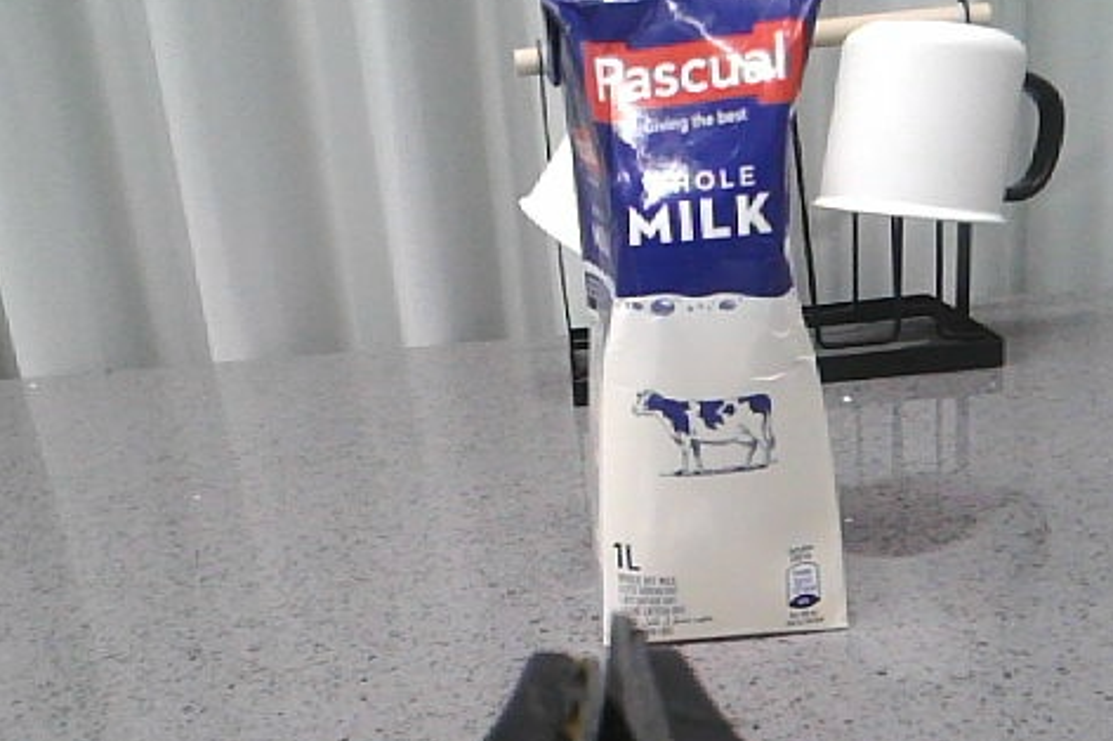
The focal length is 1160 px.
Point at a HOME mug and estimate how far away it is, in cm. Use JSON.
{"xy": [925, 88], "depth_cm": 53.9}
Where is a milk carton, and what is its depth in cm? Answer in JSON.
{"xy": [680, 57], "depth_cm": 29.1}
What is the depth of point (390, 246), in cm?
77.2
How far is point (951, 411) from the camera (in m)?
0.55
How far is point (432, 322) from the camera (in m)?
0.78
